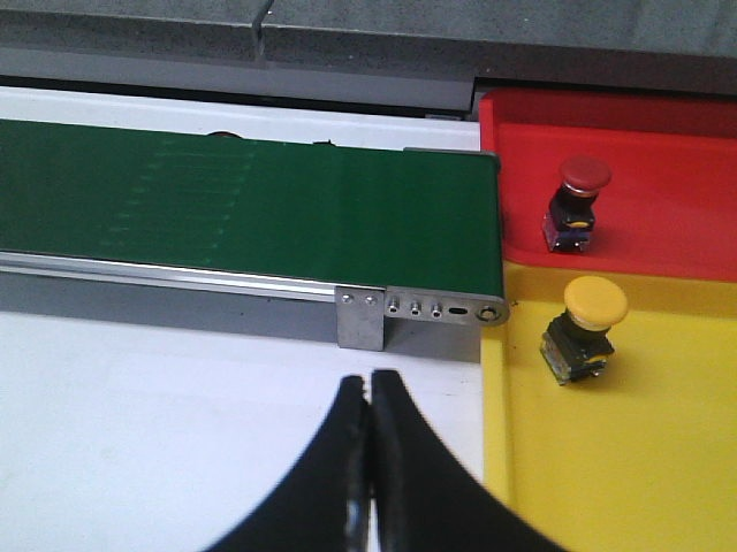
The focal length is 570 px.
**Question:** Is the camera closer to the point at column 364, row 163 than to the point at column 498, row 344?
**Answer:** no

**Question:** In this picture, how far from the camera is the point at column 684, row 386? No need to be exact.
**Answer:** 15 in

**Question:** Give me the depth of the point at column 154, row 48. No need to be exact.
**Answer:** 23 in

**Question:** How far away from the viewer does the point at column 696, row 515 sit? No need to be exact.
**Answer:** 13 in

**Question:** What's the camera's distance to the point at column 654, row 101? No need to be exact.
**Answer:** 23 in

